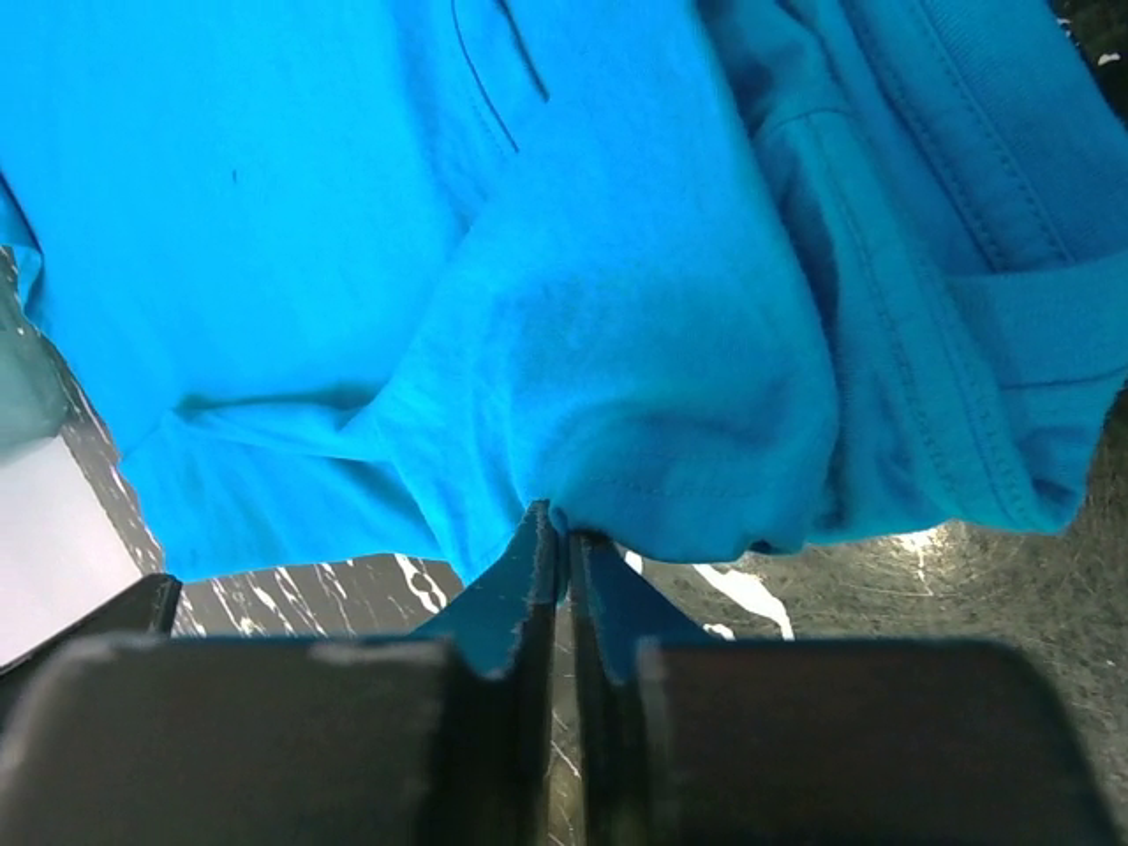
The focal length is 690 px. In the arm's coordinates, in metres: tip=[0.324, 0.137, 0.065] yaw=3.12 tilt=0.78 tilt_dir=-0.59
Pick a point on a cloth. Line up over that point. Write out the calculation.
Cloth: pixel (714, 277)
Where the gripper would land: (686, 435)
Gap right in the image ≈ 0.013 m
Gap up in the image ≈ 0.048 m
Image right, in the arm's axes = (cos(yaw), sin(yaw)) = (cos(3.12), sin(3.12)) = (-1.000, 0.022)
Image up, in the arm's axes = (-sin(yaw), cos(yaw)) = (-0.022, -1.000)
Move = gap right · image right + gap up · image up = 0.013 · (-1.000, 0.022) + 0.048 · (-0.022, -1.000) = (-0.014, -0.048) m
Goal = tip + move = (0.324, 0.137) + (-0.014, -0.048) = (0.310, 0.089) m
Distance to move = √((-0.014)² + (-0.048)²) = 0.050 m
Lined up before moving (within 0.02 m)? 0.050 ≥ 0.02, so no
